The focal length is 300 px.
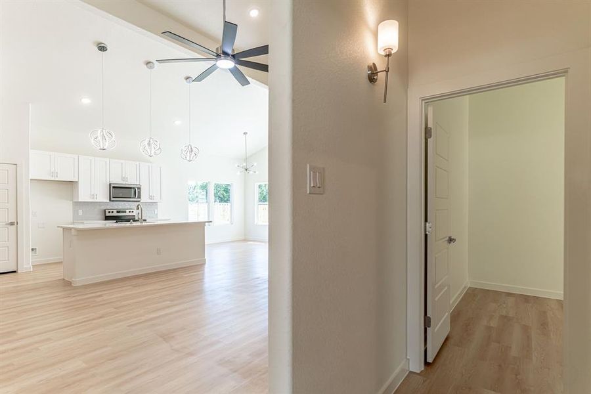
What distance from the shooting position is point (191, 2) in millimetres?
3568

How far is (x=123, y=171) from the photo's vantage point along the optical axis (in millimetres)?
7441

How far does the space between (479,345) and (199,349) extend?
8.20 feet

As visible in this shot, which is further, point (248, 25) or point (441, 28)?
point (248, 25)

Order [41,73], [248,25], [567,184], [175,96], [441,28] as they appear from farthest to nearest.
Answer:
[175,96], [41,73], [248,25], [441,28], [567,184]

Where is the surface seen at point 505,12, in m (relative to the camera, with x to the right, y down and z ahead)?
(1.34, -1.18, 1.91)

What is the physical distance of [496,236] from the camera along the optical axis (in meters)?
4.46

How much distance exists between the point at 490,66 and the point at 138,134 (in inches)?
305

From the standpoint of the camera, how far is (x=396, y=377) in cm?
209

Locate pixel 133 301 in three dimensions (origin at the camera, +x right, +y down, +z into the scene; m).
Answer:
(-2.13, 1.37, 3.93)

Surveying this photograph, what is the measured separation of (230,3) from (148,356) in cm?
379

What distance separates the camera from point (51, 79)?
5145 millimetres

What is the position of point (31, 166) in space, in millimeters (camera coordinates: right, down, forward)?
(-5373, -621, 6074)

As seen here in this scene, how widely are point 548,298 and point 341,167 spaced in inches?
172

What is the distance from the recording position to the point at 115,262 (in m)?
5.12

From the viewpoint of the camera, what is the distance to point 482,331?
2.96m

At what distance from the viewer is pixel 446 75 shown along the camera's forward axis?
2152mm

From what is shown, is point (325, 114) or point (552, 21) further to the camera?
point (552, 21)

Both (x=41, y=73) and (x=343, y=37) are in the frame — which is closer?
(x=343, y=37)

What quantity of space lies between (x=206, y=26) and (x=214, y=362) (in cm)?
405

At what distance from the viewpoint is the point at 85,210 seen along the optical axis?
705 centimetres

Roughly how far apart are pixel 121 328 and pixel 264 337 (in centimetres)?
150

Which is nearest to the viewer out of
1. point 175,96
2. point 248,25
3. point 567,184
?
point 567,184
